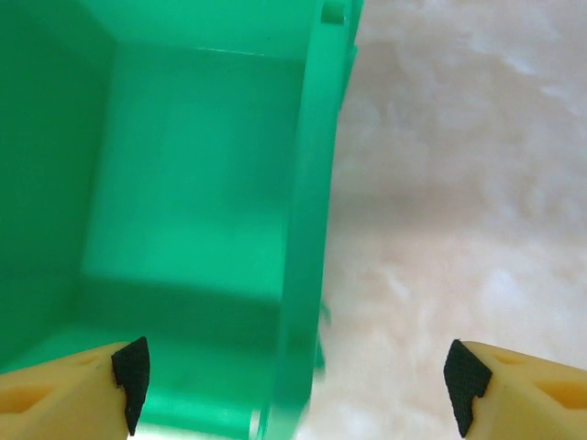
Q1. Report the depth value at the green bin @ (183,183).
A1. 17.6 centimeters

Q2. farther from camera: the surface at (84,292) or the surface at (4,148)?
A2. The surface at (84,292)

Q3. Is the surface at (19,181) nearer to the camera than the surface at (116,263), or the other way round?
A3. The surface at (19,181)

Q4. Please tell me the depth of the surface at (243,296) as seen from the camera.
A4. 17.3 centimeters

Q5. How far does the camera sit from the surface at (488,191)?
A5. 17.3 centimeters

